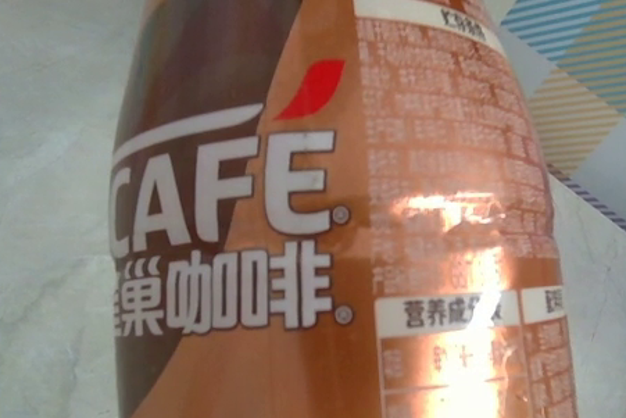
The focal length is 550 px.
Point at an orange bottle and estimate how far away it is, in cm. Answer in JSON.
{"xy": [349, 406], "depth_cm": 5.2}
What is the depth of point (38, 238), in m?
0.293
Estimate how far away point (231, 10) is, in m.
0.062
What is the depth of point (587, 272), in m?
0.488
